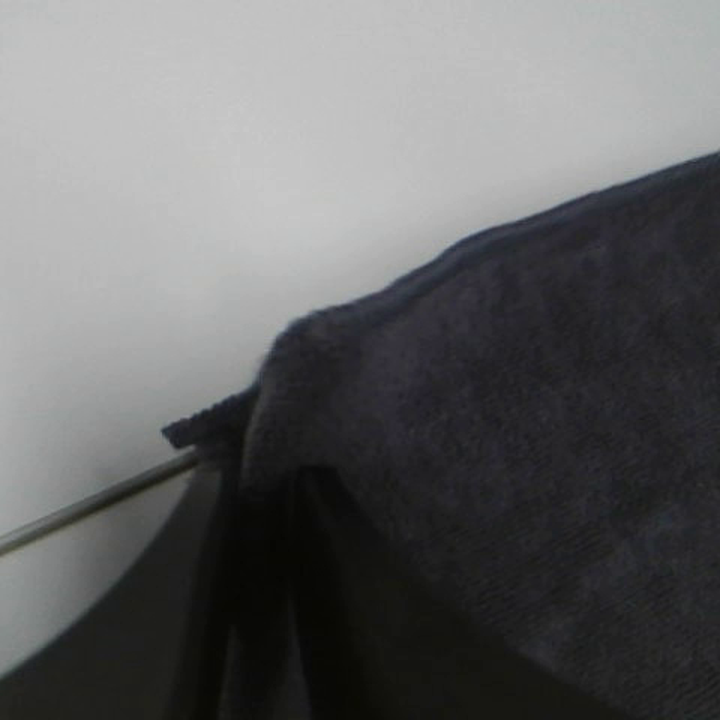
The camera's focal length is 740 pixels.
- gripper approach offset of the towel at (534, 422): 62 mm.
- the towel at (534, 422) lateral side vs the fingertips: Right.
